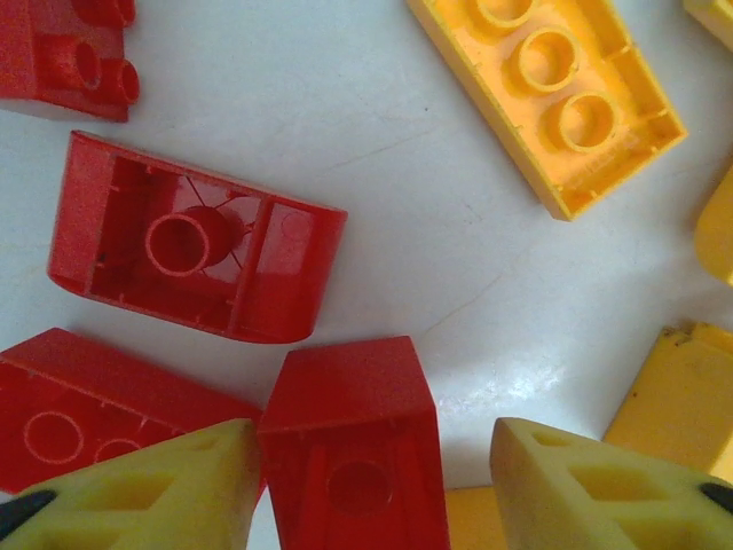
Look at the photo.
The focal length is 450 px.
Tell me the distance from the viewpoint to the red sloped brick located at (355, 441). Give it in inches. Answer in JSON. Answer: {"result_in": 3.1}
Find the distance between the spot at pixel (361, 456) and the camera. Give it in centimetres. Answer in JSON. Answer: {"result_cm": 7.8}
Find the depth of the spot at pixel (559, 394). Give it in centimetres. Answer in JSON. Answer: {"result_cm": 12.4}
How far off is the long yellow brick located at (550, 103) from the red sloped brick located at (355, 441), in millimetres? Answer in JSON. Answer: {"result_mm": 83}
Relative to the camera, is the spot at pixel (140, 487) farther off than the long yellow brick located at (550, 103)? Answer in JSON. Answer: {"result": false}
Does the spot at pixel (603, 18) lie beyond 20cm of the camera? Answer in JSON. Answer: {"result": false}
